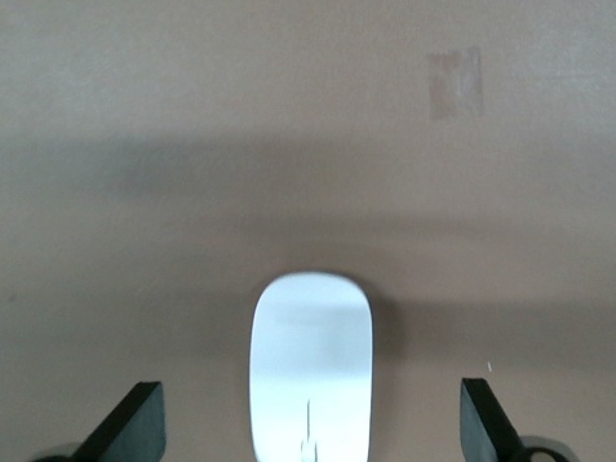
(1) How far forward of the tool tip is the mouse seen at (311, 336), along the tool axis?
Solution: approx. 0.076 meters
